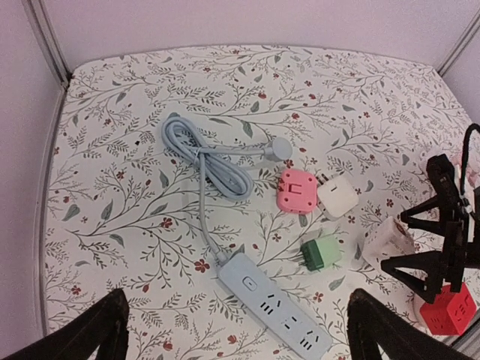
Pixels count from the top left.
Q1. Is the red adapter @ (442, 313) beyond where the jaws end up after a 1 in advance along their pointing direction?
A1. Yes

Q2. The gripper tips — how far from the glossy red square socket @ (297, 185)? Tell me briefly.
A2. 11.6 in, roughly.

Q3. Horizontal and vertical move so the jaws point at the red adapter @ (442, 313)? Tell me briefly.
A3. 11.3 in right and 7.4 in down, roughly.

